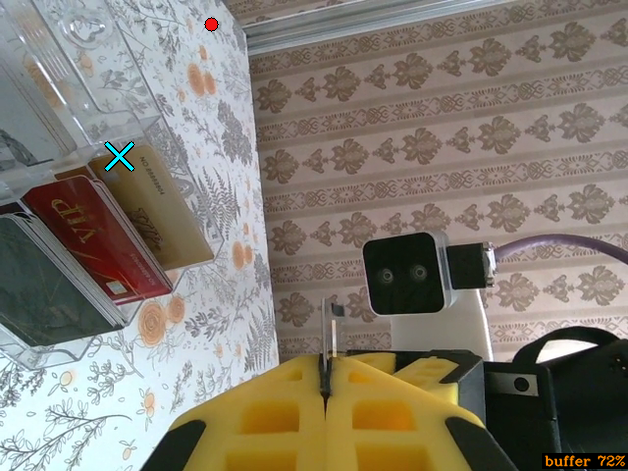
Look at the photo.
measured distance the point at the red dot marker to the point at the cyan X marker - 434 millimeters.
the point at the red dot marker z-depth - 543 millimeters.
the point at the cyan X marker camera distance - 200 millimeters.
